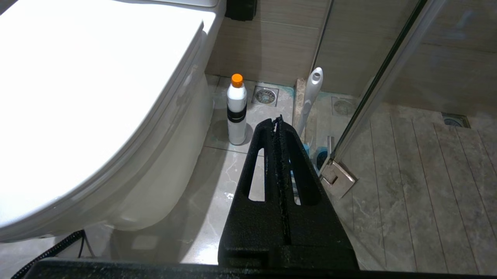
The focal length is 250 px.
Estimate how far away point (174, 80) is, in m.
0.46
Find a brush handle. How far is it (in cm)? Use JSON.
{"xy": [310, 96], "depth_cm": 49.3}
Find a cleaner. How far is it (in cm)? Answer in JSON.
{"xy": [237, 110], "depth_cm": 74.1}
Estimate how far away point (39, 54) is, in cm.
44.2
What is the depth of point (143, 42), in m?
0.48
